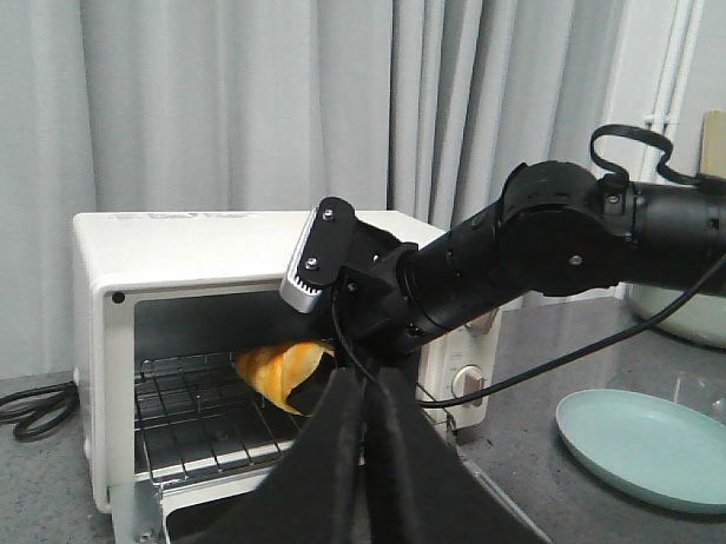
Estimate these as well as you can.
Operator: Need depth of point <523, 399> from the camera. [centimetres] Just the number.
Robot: 70.5
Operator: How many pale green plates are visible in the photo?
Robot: There is one pale green plate.
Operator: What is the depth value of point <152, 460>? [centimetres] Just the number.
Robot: 46.4
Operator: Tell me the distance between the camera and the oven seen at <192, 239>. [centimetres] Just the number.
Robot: 48.4
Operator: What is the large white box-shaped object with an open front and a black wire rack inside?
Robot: A toaster oven
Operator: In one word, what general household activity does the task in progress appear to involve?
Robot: Cooking
